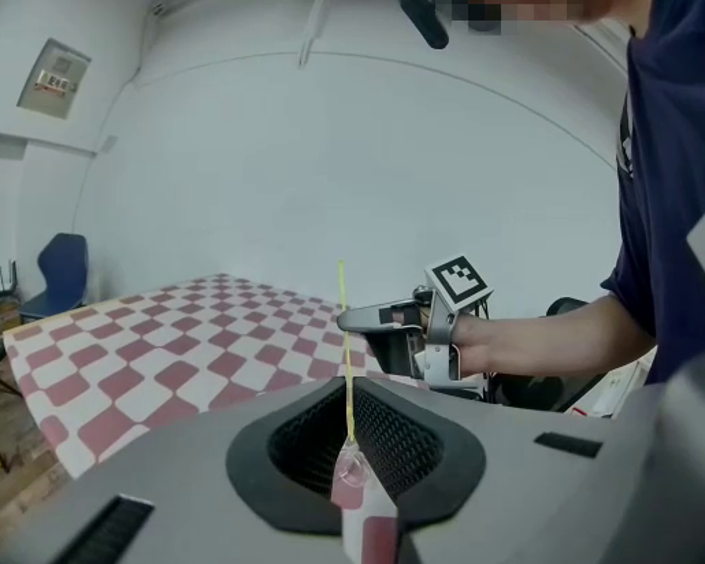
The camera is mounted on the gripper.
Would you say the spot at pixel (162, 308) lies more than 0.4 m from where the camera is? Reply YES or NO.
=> YES
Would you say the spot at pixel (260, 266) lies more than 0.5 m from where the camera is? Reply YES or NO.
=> YES
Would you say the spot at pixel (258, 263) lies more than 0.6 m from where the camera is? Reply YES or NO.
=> YES
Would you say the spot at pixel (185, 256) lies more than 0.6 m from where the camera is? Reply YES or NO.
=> YES
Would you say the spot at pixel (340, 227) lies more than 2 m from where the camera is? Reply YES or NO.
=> NO
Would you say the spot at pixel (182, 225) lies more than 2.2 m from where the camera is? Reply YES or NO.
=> NO
